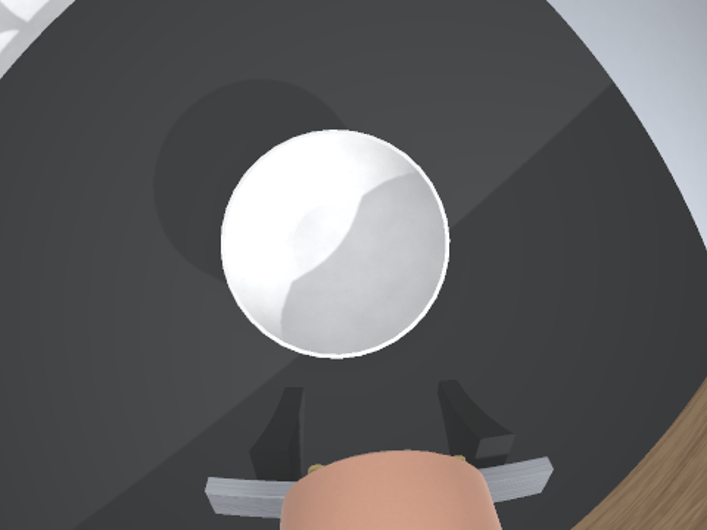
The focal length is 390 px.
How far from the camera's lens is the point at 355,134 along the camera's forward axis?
276 mm

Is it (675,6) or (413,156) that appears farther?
(675,6)

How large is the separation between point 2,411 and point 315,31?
1.765 feet

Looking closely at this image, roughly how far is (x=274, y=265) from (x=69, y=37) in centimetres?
35.0

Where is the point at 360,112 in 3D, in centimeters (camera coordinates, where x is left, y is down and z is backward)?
(-0.6, -13.1, -31.9)

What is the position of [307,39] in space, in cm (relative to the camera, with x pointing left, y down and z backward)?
(4.2, -20.6, -31.4)

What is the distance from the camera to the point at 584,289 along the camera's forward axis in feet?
1.108

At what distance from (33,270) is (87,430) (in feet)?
0.567

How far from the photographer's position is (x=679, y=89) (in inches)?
39.80

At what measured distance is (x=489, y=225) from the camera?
329mm

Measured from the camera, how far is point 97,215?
1.006 ft

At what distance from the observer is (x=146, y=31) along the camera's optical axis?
30.3cm

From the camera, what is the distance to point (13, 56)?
348 millimetres

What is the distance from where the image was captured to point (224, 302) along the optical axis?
0.317 metres

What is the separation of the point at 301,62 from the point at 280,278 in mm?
192
